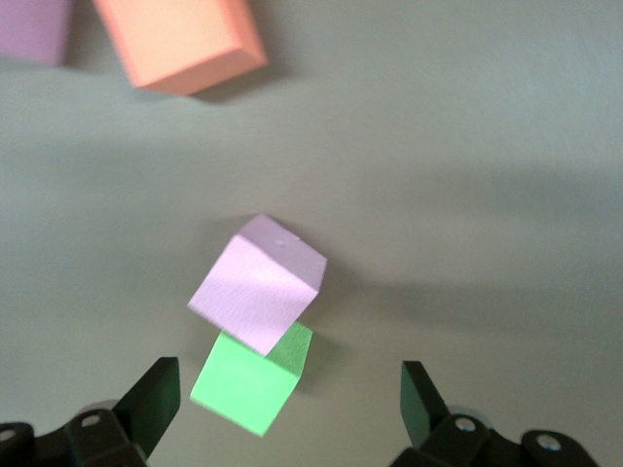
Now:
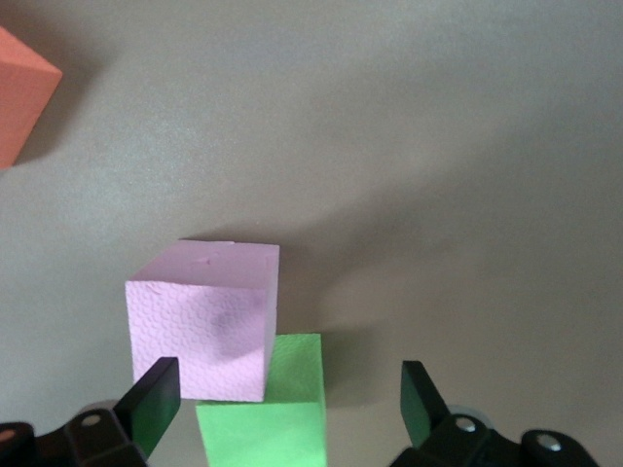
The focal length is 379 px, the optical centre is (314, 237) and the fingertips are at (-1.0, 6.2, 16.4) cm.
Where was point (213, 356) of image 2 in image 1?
[255, 311]
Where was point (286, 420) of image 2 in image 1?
[270, 377]
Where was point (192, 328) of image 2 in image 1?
[254, 285]
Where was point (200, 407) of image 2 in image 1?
[222, 337]
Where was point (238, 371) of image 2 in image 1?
[263, 329]
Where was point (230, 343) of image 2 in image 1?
[271, 310]
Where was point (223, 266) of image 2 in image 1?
[291, 255]
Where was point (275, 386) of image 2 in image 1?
[275, 351]
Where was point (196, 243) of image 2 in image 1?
[274, 224]
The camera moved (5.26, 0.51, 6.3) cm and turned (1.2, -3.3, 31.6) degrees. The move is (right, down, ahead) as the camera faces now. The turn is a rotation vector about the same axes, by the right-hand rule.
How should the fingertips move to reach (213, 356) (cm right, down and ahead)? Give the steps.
Same point in image 1: (255, 311)
Lens distortion: small
Corrected for the turn = (255, 311) rotated by (-1.2, 3.3, -31.6) degrees = (325, 333)
Parallax in x = 325 − 213 = 112 px
Pixels from centre = 325 − 314 = 11 px
Depth = (focal length × move right − pixels from centre × move ahead) / parallax = (379 × 5.26 − 11 × 6.3) / 112 = (1993.54 − 69.3) / 112 = 1924.24 / 112 = 17.2 cm
Right of the camera = (x − centre x) × depth / focal length = (213 − 314) × 17.2 / 379 = -4.6 cm
Down from the camera = (y − centre y) × depth / focal length = (356 − 237) × 17.2 / 379 = 5.4 cm
From the fingertips = (right, down, depth) − fingertips = (-4.6, 5.4, 17.2) − (-1.0, 6.2, 16.4) = (-3.6, -0.8, 0.8) cm
Between the fingers? maybe
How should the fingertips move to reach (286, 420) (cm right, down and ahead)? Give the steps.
Same point in image 1: (270, 377)
Lens distortion: small
Corrected for the turn = (270, 377) rotated by (-1.2, 3.3, -31.6) degrees = (373, 382)
Parallax in x = 373 − 286 = 87 px
Pixels from centre = 373 − 314 = 59 px
Depth = (focal length × move right − pixels from centre × move ahead) / parallax = (379 × 5.26 − 59 × 6.3) / 87 = (1993.54 − 371.7) / 87 = 1621.84 / 87 = 18.6 cm
Right of the camera = (x − centre x) × depth / focal length = (286 − 314) × 18.6 / 379 = -1.4 cm
Down from the camera = (y − centre y) × depth / focal length = (420 − 237) × 18.6 / 379 = 9.0 cm
From the fingertips = (right, down, depth) − fingertips = (-1.4, 9.0, 18.6) − (-1.0, 6.2, 16.4) = (-0.4, 2.8, 2.2) cm
Between the fingers? no
